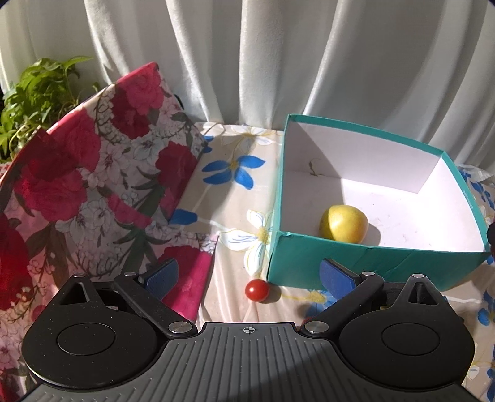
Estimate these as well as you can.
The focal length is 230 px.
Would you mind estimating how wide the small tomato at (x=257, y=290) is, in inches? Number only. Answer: 1.1
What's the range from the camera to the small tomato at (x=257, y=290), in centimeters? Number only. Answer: 23.7
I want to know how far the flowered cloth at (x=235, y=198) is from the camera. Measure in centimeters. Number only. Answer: 34.8
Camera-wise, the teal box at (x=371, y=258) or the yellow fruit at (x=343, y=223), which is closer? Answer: teal box
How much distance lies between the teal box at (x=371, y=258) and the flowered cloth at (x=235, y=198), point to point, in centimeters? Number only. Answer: 21.8
